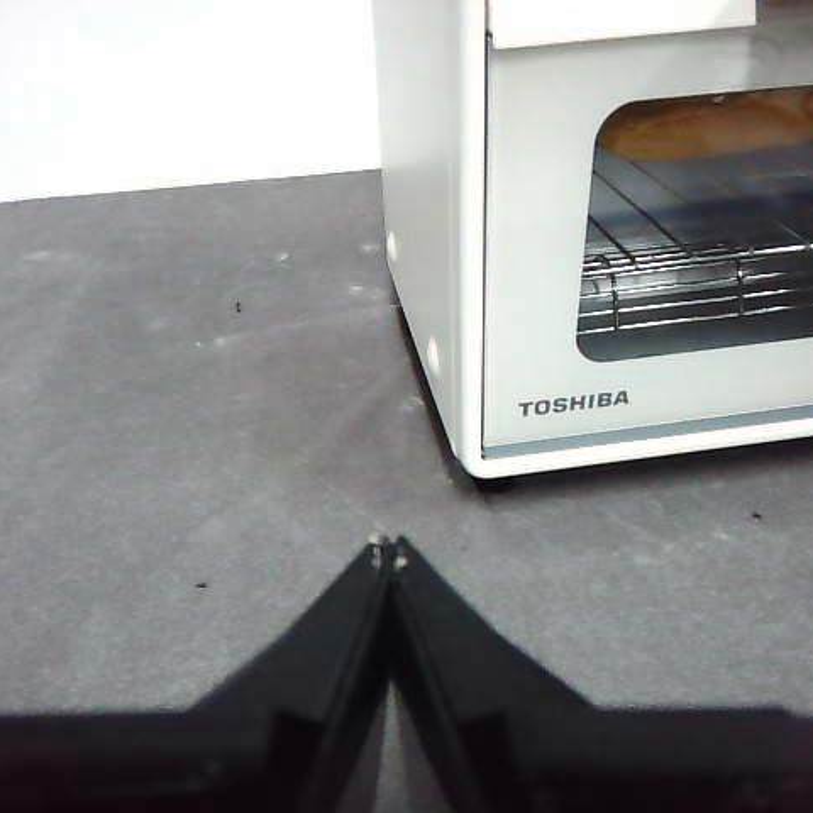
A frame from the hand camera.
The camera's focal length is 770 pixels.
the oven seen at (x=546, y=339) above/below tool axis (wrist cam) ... Up: 0.2 inches.
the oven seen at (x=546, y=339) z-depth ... 9.7 inches.
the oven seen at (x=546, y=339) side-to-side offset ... Right: 2.0 inches.
